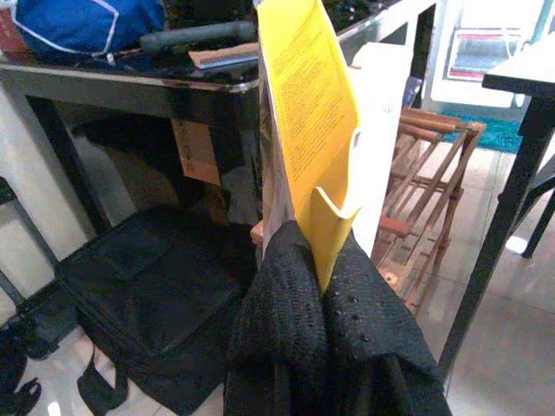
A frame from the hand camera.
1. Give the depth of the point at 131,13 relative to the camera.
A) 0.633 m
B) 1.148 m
A) 0.633 m
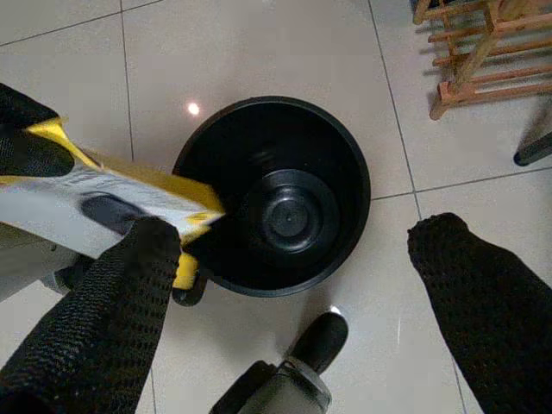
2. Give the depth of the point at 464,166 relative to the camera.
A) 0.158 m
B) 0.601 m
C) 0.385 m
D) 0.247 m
B) 0.601 m
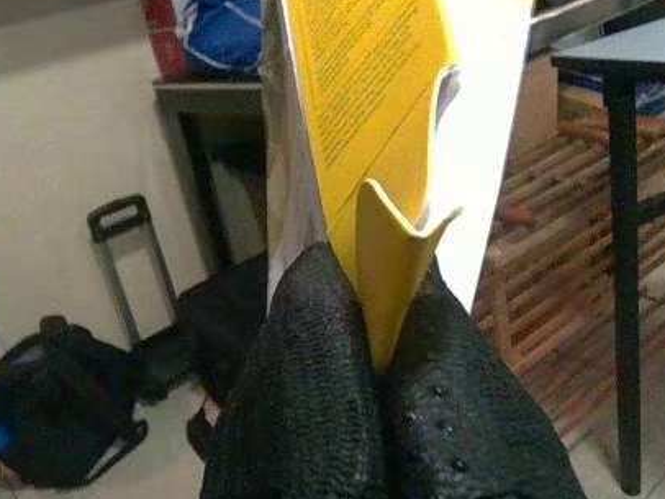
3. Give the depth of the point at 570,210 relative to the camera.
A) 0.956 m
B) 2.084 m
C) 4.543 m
A) 0.956 m
